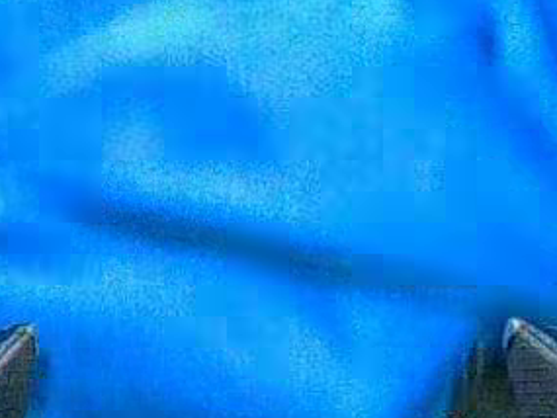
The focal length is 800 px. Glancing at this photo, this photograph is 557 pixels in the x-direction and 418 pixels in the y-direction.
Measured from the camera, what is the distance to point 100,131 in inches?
5.50

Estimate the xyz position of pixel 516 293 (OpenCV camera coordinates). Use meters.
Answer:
(0.034, 0.013, 0.120)

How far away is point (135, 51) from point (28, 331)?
0.195 ft

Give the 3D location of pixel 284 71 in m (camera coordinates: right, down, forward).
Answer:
(0.001, -0.025, 0.146)

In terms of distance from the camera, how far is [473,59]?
15.6cm

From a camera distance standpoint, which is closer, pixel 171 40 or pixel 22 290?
pixel 22 290

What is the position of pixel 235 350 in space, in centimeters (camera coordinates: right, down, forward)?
(-0.6, 2.1, 11.7)

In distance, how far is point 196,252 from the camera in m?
0.125

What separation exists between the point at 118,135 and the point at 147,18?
0.032 meters

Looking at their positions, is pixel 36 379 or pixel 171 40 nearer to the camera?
pixel 36 379

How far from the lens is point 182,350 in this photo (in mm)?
116

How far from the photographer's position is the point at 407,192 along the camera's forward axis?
0.130 m

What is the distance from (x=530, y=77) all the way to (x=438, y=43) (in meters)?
0.021

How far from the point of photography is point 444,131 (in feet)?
0.469

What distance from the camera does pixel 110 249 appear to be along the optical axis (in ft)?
0.415

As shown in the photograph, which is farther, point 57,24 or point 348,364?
point 57,24

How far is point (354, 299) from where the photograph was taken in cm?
12.5

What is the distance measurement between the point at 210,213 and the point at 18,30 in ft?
0.239

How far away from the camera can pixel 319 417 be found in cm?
11.6

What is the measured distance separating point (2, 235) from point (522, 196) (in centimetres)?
8.7
